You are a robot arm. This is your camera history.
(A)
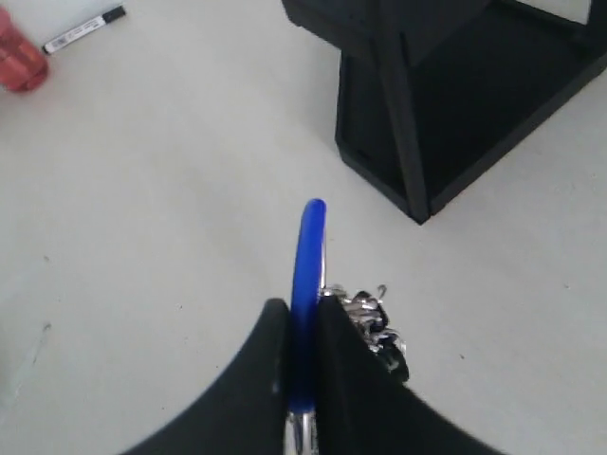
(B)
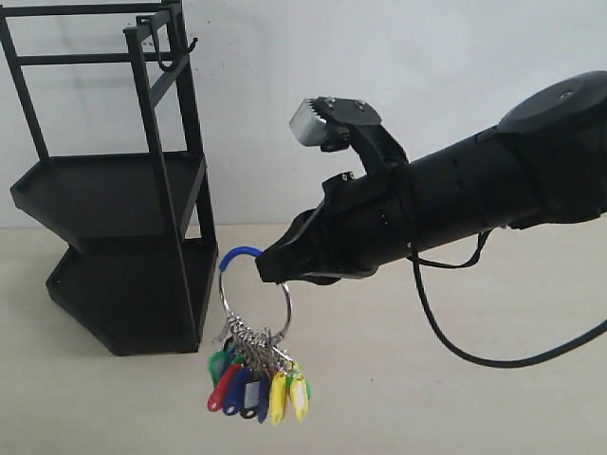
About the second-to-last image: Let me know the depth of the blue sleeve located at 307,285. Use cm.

11.2 centimeters

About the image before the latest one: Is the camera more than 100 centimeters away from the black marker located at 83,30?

Nope

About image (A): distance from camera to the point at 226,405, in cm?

7.1 centimeters

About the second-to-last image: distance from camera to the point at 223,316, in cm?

38.3 centimeters

